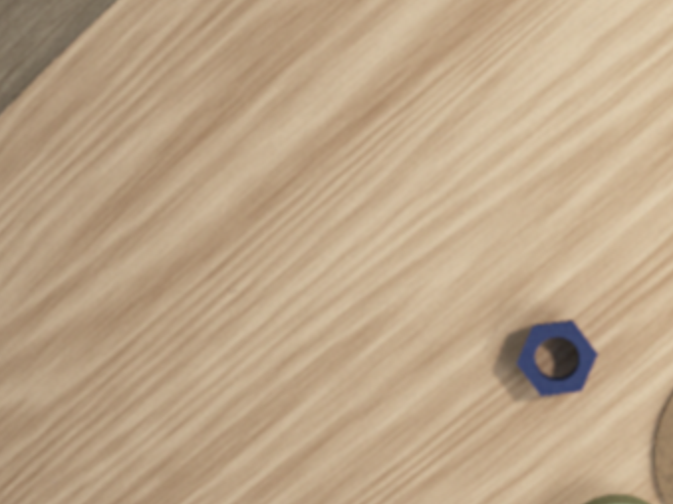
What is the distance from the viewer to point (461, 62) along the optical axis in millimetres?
399

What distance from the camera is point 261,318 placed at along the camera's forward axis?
0.419 m

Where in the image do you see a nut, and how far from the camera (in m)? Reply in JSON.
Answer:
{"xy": [574, 376], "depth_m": 0.365}

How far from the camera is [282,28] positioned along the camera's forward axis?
1.380ft

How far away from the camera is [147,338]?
43.3 cm

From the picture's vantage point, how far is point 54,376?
0.446m

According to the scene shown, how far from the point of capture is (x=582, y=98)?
0.384 meters

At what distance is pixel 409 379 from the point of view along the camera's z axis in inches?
15.76
